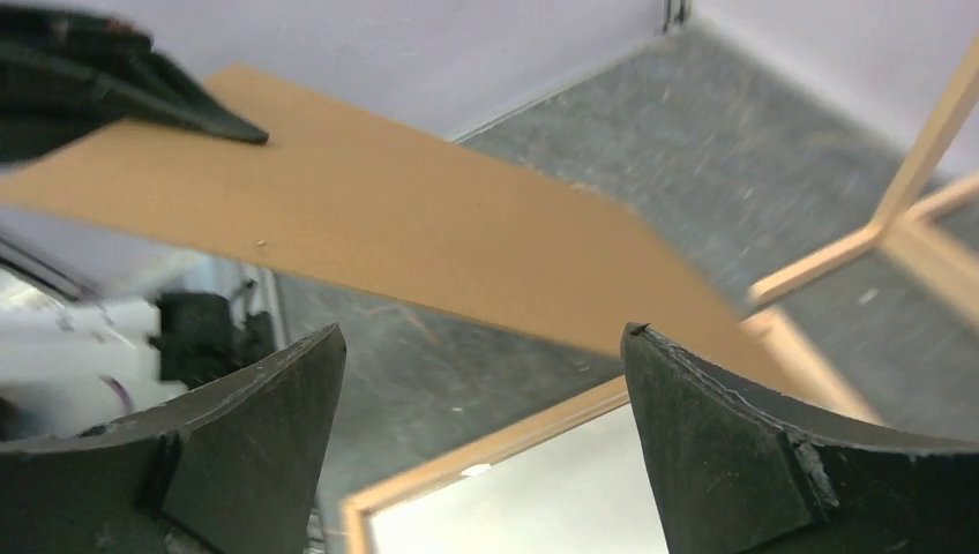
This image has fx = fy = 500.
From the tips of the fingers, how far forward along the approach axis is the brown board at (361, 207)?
4.5 in
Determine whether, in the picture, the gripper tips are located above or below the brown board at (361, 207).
below
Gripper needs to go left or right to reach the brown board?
left
